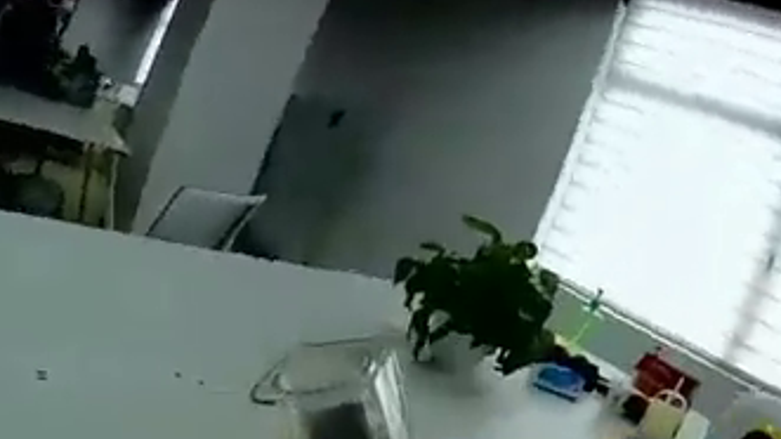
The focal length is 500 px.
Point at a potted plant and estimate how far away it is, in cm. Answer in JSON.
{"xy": [487, 298], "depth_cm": 99.6}
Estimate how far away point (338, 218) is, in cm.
351.8
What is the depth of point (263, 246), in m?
4.037
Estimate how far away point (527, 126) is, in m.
2.701
